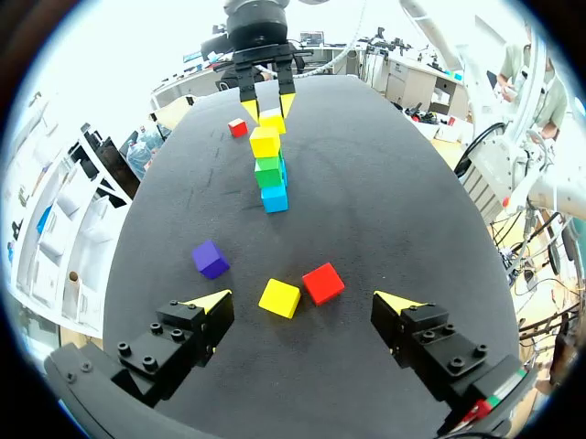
Q: Given a 0.62 inches finger opening, is the red cube seen at column 321, row 283 too wide?
A: Yes
Q: Given the location of the red cube seen at column 321, row 283, what camera-frame translation (left/right, up/down, forward/back) would bring the loose yellow cube seen at column 279, row 298 to it? [inches]
A: right 1.6 / up 0.6 / forward 0.2
